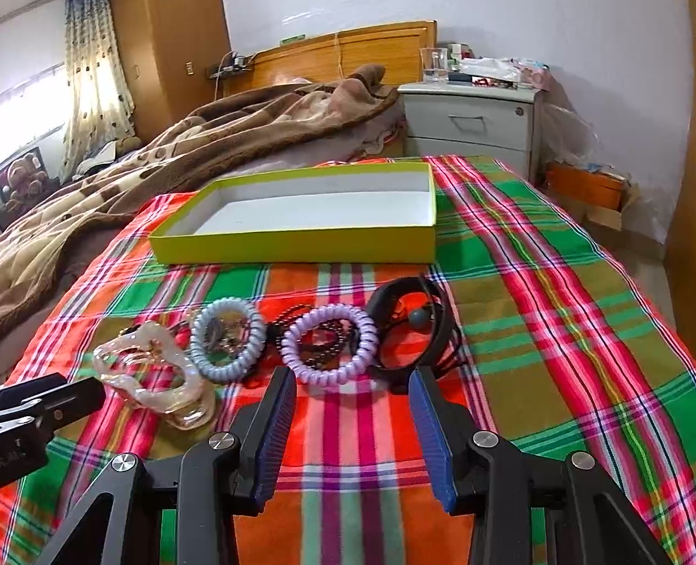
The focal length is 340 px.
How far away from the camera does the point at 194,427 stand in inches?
6.36

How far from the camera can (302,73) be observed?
1486mm

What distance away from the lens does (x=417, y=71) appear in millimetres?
1138

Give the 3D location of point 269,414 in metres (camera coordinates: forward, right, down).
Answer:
(0.089, -0.022, 0.037)

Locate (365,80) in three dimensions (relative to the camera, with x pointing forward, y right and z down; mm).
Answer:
(938, 56, -644)

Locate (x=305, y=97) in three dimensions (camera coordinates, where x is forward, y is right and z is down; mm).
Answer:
(1099, -156, -679)

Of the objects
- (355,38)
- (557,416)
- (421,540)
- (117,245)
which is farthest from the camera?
(355,38)

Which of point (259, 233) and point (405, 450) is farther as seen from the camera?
point (259, 233)

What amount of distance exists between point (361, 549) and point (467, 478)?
7.7 cm

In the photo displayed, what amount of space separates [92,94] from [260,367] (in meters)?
2.78

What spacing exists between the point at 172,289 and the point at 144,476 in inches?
9.67

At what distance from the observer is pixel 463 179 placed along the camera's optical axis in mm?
380

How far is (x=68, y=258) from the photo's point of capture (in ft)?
1.48

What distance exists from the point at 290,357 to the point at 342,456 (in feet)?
0.20

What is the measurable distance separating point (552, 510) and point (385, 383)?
0.402 ft

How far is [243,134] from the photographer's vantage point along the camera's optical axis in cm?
71.8

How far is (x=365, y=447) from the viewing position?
0.15 meters

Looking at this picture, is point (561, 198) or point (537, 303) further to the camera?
point (561, 198)

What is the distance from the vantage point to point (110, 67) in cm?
165.9

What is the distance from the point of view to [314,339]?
0.21 metres

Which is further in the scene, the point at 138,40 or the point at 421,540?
the point at 138,40

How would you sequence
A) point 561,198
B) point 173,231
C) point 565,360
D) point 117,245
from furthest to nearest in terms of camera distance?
point 561,198, point 117,245, point 173,231, point 565,360

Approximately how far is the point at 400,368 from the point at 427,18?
1.51 meters
